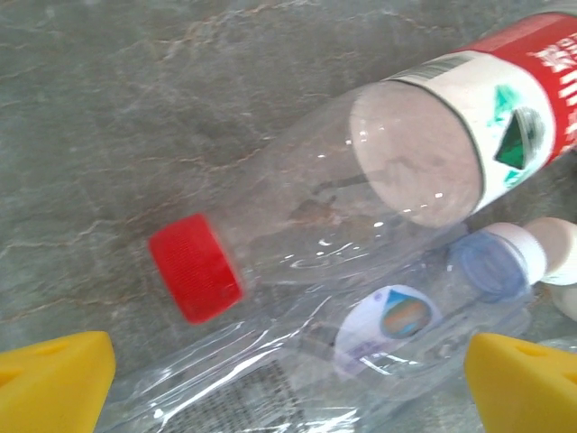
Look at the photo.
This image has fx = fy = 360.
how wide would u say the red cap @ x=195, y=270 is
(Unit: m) Looks like 0.018 m.
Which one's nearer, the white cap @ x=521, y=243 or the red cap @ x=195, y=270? I'd say the red cap.
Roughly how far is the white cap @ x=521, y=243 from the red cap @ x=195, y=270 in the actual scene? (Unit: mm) It's about 138 mm.
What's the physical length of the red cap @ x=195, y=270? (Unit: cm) Estimated 3.1 cm.
